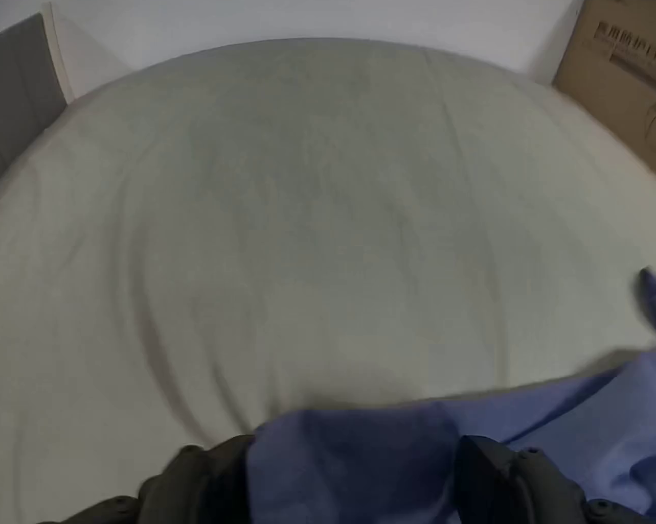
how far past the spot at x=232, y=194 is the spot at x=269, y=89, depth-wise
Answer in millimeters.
roughly 133 millimeters

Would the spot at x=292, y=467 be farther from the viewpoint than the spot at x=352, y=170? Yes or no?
no

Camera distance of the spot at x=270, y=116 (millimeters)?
roughly 250 millimeters

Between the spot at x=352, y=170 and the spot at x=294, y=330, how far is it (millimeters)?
roughly 119 millimeters

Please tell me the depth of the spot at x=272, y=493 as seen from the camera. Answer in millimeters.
roughly 89 millimeters

